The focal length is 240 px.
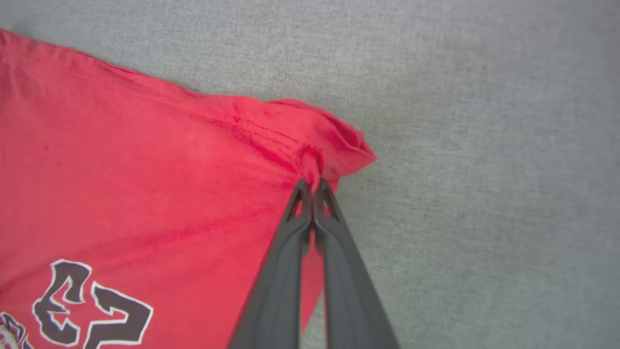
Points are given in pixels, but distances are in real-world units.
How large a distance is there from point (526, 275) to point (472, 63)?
0.127 m

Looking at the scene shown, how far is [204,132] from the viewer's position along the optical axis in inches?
5.74

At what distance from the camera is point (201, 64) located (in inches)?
5.94

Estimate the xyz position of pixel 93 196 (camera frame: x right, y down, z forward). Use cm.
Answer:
(-14.5, 1.7, 15.5)

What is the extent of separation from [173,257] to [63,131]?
0.120m

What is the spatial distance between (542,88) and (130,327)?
30.0 centimetres

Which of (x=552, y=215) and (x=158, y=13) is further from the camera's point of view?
(x=158, y=13)

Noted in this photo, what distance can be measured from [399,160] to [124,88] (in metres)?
0.184

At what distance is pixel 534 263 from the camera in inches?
5.10

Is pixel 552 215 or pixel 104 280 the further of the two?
pixel 104 280

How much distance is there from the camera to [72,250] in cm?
15.7

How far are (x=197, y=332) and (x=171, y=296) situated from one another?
28mm

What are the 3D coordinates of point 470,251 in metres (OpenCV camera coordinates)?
(0.093, 0.046, 0.133)

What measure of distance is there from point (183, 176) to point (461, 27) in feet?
0.628

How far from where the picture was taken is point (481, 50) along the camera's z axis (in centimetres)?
13.3

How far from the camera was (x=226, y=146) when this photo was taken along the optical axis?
14.3 cm

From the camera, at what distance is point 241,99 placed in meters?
0.138

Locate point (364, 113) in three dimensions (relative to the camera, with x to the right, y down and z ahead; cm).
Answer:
(3.3, -3.4, 13.8)

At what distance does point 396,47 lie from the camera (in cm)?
13.8

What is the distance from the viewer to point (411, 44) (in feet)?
0.450
